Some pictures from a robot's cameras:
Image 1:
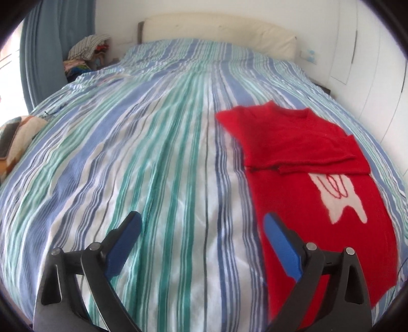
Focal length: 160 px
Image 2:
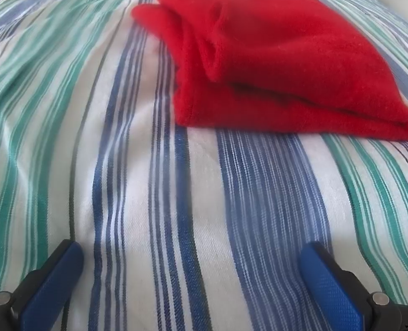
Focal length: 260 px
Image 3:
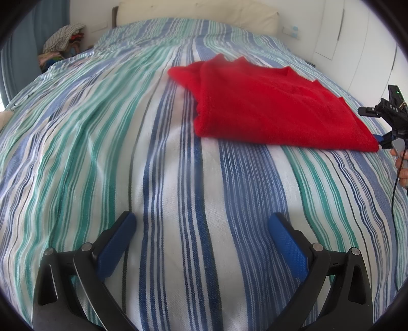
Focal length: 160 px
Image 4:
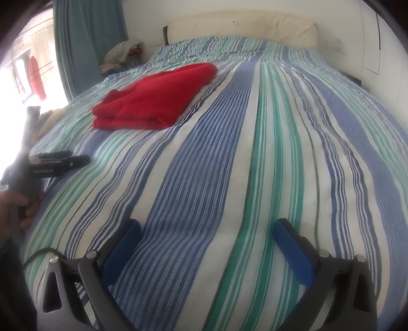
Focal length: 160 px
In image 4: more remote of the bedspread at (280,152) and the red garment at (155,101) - The red garment
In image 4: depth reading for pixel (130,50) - 1.39 metres
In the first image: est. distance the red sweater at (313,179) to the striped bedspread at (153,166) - 0.24 metres
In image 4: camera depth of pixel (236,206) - 0.10 metres
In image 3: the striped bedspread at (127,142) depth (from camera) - 0.12 metres
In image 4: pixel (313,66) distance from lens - 0.54 metres
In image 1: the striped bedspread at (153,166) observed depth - 0.20 metres
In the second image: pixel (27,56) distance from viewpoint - 0.17 metres
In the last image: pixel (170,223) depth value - 0.10 metres
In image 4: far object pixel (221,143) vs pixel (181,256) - Pixel (221,143)
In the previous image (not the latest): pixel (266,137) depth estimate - 0.13 metres
